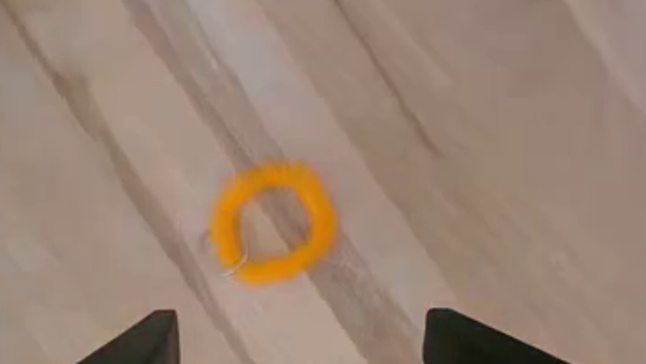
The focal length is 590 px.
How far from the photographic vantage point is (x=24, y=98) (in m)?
0.259

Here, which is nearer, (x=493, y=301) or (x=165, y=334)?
(x=165, y=334)

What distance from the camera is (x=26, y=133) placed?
0.260 metres

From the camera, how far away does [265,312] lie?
0.829 ft

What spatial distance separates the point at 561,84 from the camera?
0.239 metres

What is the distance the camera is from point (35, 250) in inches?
10.30

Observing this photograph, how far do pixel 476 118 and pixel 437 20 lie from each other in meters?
0.041

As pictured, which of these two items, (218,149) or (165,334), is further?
(218,149)

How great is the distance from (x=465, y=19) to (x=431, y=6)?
1.4 centimetres

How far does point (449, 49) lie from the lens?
24.2cm

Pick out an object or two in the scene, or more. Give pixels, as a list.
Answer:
- ring (275, 223)

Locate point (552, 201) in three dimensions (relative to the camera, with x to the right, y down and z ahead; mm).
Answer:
(88, 8, 241)

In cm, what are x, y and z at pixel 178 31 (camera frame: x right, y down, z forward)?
(-6.3, -6.5, 25.2)

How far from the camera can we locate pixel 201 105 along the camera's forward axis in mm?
252

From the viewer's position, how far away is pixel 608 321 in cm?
24.1

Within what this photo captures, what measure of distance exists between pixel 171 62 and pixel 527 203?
0.158 m

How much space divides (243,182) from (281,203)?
0.062ft
